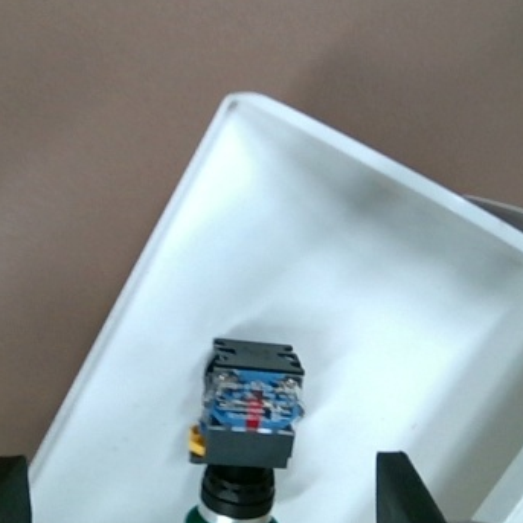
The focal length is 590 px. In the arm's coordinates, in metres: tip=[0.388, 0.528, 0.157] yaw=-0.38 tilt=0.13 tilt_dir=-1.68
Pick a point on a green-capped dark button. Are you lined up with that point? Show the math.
Green-capped dark button: pixel (246, 453)
Where the gripper would land: (205, 364)
Offset right in the picture ≈ 0.015 m
Offset up in the picture ≈ -0.029 m
Picture right, in the arm's axes = (cos(yaw), sin(yaw)) = (cos(-0.38), sin(-0.38)) = (0.929, -0.371)
Picture up, in the arm's axes = (-sin(yaw), cos(yaw)) = (0.371, 0.929)
Move = offset right · picture right + offset up · picture up = 0.015 · (0.929, -0.371) + (-0.029) · (0.371, 0.929) = (0.003, -0.033) m
New position = tip + move = (0.388, 0.528) + (0.003, -0.033) = (0.391, 0.495) m
Length of the move = √(0.003² + (-0.033)²) = 0.033 m
Lined up (within 0.02 m)? 0.033 ≥ 0.02, so no
